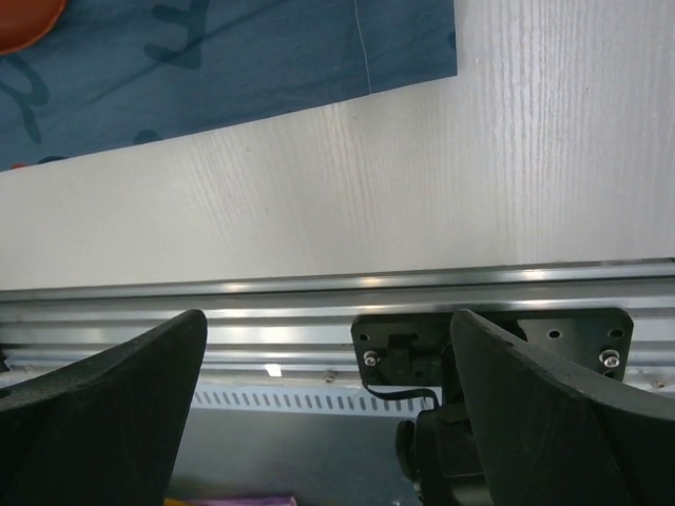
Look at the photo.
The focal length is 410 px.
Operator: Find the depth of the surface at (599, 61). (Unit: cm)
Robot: 21.5 cm or so.
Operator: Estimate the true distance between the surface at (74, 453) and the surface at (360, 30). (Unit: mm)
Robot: Estimated: 229 mm.
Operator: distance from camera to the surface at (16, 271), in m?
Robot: Somewhere near 0.389 m.
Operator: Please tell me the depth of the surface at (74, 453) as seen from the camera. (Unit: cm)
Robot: Roughly 7.3 cm from the viewpoint.
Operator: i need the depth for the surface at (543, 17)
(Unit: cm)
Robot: Looks like 21.0 cm.
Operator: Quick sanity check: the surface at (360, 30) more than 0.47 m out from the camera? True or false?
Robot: false
